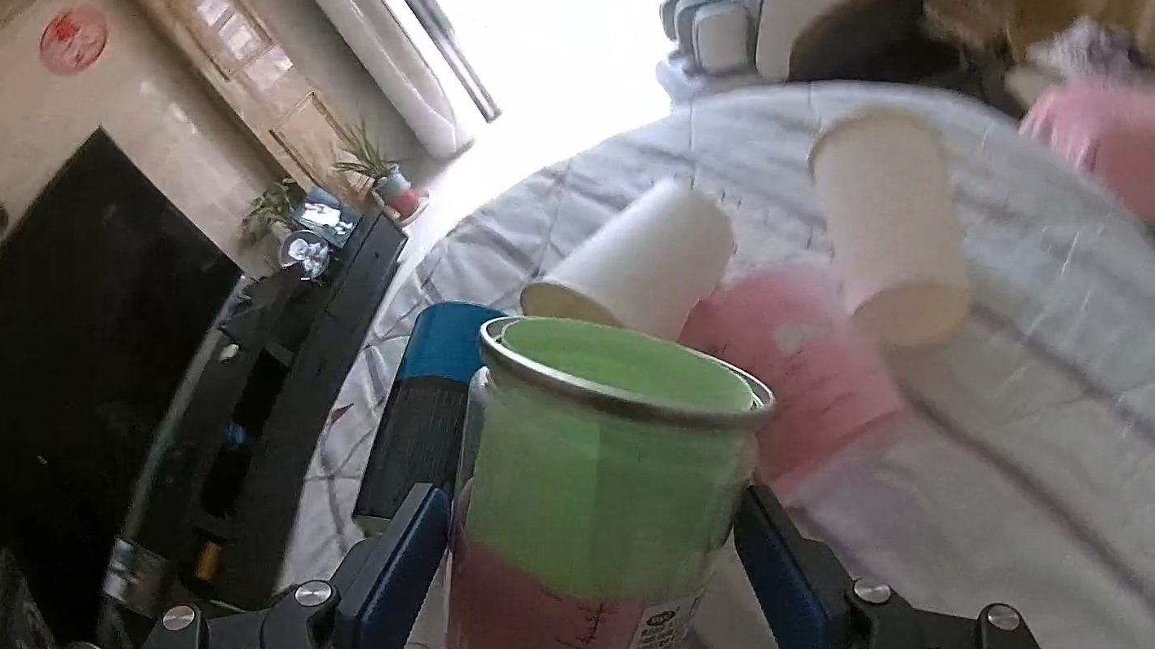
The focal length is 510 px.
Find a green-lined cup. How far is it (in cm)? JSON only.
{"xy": [618, 448], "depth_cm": 8.7}
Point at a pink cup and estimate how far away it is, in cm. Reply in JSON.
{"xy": [776, 324], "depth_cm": 15.8}
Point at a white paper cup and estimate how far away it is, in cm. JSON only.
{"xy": [876, 165], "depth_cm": 17.7}
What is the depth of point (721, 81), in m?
1.409
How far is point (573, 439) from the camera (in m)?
0.088
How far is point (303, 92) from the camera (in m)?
1.732
